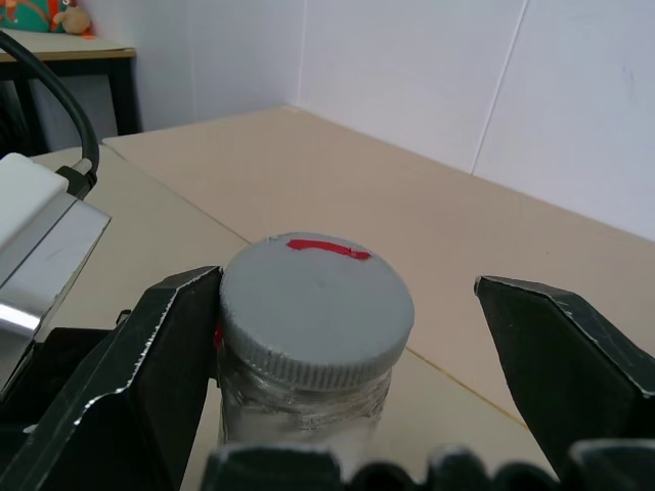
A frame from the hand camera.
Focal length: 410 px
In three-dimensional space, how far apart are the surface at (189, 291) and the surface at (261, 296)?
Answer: 1.5 cm
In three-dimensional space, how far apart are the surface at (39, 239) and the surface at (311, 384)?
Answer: 7.3 cm
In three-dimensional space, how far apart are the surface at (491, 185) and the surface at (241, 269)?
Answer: 60.5 cm
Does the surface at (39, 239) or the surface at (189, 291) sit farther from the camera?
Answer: the surface at (39, 239)
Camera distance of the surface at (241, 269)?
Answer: 8.9 cm
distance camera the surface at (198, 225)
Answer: 40.9 cm
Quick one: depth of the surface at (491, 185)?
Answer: 61.8 cm
